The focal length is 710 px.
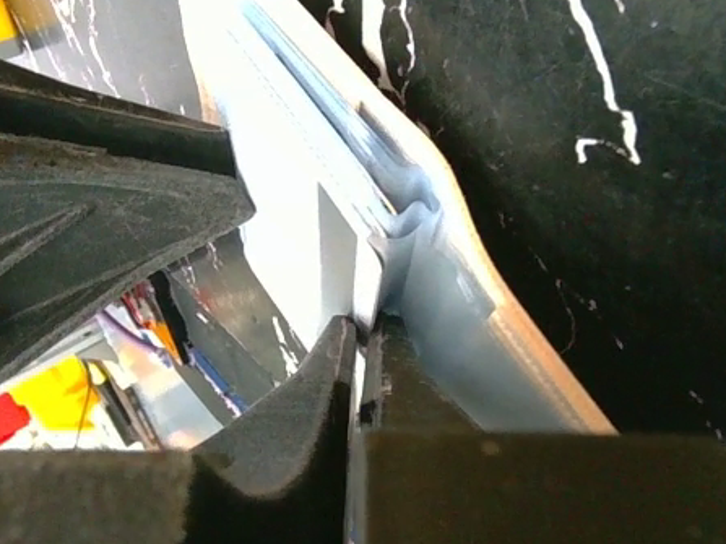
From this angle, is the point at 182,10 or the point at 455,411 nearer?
the point at 455,411

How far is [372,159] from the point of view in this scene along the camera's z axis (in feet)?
0.40

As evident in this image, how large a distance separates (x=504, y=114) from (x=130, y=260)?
10.0cm

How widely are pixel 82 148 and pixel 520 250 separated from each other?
9.3cm

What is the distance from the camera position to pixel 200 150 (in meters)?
0.17

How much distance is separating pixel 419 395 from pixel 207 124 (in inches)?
4.11

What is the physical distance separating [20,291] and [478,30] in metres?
0.12

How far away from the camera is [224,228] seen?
16.9 cm

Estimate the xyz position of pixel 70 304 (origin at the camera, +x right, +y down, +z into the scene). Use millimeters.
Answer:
(-67, 7, 166)

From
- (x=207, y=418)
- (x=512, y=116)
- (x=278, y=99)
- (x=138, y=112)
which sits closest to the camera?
(x=512, y=116)

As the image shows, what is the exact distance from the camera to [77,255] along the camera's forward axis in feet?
0.53

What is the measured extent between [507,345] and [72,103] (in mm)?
109

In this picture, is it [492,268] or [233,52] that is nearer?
[492,268]

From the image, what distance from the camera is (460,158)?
116mm

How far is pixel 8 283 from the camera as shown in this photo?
6.30 inches

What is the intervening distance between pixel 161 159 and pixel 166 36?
0.05 meters

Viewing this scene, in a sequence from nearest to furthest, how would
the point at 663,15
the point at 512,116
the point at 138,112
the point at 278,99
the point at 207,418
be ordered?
the point at 663,15, the point at 512,116, the point at 278,99, the point at 138,112, the point at 207,418

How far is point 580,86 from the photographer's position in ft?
0.29

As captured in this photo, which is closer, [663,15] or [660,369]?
[663,15]

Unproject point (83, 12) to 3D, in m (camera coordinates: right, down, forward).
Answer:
(-0.101, -0.094, 0.256)

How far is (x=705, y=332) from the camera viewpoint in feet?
0.30

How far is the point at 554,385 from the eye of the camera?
0.11 m

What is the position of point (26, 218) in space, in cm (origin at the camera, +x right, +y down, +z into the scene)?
(-6.9, -1.1, 14.9)
